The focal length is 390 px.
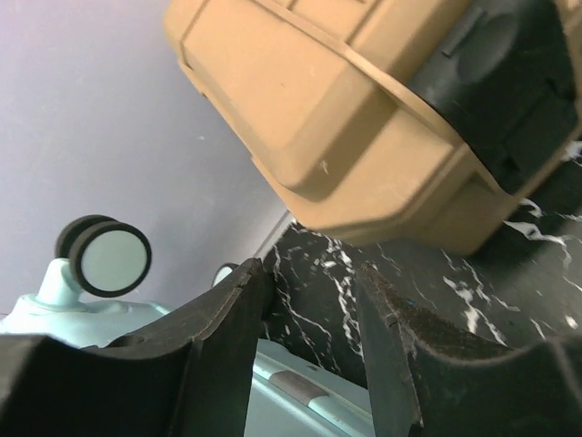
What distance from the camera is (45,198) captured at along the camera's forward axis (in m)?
0.345

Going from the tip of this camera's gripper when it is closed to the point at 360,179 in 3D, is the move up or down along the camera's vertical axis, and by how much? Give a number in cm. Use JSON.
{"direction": "up", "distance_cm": 3.5}

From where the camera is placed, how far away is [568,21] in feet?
0.433

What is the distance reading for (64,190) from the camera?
13.72 inches

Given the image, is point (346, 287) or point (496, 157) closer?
point (496, 157)

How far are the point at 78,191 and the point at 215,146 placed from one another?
12.7 centimetres

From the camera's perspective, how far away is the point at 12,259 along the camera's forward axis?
363 millimetres

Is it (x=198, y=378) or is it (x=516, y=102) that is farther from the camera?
(x=516, y=102)

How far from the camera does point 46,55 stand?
28.2 centimetres

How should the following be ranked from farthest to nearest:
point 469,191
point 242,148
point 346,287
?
point 242,148 > point 346,287 > point 469,191

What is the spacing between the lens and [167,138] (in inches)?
14.32

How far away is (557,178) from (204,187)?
0.315 meters

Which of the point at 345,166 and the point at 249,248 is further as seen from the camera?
the point at 249,248

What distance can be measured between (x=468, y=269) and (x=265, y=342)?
21.9 cm

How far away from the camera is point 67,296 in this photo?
298 mm

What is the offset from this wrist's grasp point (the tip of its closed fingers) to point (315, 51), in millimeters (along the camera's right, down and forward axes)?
(3, -86, 9)

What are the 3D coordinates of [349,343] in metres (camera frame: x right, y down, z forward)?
(0.054, 0.114, 0.356)

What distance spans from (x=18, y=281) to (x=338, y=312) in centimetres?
30.2

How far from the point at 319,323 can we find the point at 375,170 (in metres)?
0.258

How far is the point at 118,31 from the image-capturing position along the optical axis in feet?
0.960

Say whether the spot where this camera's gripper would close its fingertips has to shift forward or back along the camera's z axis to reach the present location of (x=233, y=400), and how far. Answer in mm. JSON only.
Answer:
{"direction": "back", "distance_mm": 54}

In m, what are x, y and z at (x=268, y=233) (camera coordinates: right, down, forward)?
(-0.025, 0.018, 0.471)

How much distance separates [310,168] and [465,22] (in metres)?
0.073

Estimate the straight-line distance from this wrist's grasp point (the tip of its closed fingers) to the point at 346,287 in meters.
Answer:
0.236

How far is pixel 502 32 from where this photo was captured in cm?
12.4

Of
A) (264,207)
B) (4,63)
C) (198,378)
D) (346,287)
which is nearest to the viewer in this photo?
(198,378)

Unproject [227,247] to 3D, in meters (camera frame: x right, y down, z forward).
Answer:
(-0.074, 0.034, 0.469)
